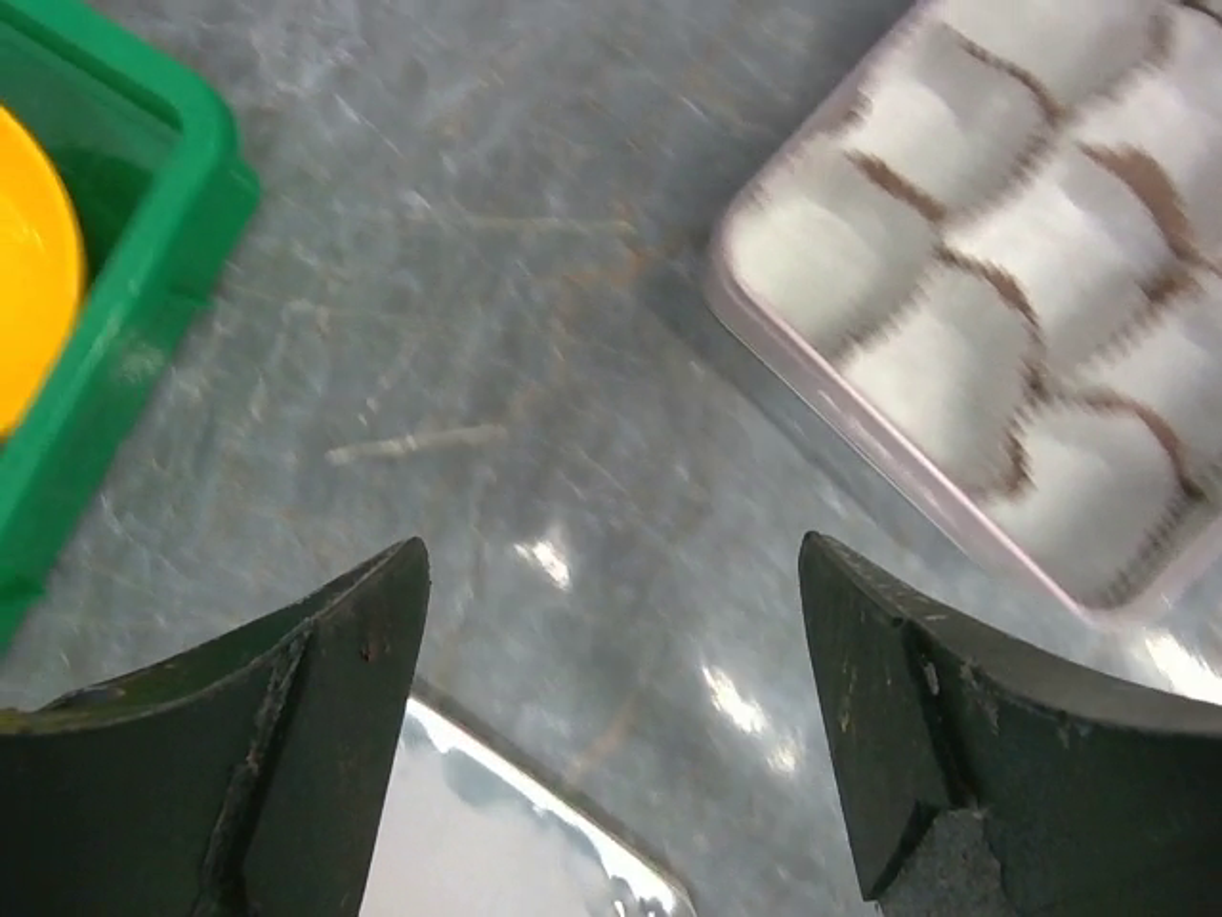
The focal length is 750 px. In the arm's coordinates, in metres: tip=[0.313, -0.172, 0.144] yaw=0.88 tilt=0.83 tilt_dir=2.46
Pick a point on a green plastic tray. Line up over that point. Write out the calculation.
Green plastic tray: at (138, 134)
Where the gripper would land: (621, 492)
Gap right in the image ≈ -0.174 m
Gap up in the image ≈ 0.130 m
Image right, in the arm's axes = (cos(yaw), sin(yaw)) = (cos(0.88), sin(0.88)) = (0.637, 0.771)
Image up, in the arm's axes = (-sin(yaw), cos(yaw)) = (-0.771, 0.637)
Move = gap right · image right + gap up · image up = -0.174 · (0.637, 0.771) + 0.130 · (-0.771, 0.637) = (-0.211, -0.051) m
Goal = tip + move = (0.313, -0.172) + (-0.211, -0.051) = (0.102, -0.223) m
Length of the move = √((-0.211)² + (-0.051)²) = 0.217 m
Lined up before the move (within 0.02 m)? 0.217 ≥ 0.02, so no
